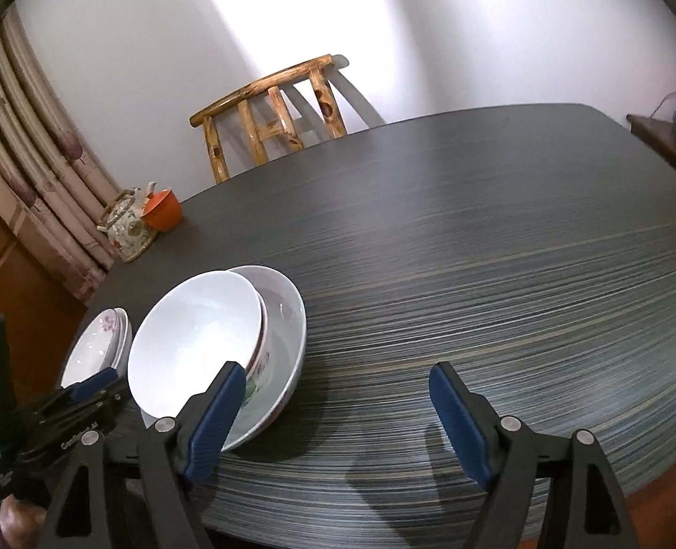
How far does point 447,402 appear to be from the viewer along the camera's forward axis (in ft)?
0.295

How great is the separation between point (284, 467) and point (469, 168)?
368 mm

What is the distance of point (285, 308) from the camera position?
0.194 meters

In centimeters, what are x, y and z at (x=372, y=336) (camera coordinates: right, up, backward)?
(2.6, -4.7, -21.6)

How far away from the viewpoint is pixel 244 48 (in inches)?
20.22

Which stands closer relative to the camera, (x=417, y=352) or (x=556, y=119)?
(x=417, y=352)

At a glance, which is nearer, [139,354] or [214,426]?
[214,426]

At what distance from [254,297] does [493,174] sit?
302 millimetres

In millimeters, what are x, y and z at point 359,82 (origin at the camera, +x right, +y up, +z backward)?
(53, 463, -584)

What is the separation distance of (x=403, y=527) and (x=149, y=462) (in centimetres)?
14.9

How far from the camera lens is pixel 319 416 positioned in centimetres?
18.7

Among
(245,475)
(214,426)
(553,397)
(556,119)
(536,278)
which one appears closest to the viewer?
(214,426)

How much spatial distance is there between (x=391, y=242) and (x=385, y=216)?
44 mm

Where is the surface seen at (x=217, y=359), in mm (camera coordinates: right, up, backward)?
(-83, -57, -180)

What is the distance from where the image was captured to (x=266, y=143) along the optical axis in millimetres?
671

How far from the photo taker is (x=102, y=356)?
30.4 centimetres

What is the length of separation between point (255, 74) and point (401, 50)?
355 mm

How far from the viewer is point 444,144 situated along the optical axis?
376 mm

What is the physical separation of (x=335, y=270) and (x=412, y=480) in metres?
0.194

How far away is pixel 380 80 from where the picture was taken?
1.890 ft

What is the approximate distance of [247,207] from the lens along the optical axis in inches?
17.21

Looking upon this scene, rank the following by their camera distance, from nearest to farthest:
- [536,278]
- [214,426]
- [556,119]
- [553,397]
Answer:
[214,426], [553,397], [536,278], [556,119]

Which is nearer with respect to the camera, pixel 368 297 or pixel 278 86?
pixel 368 297
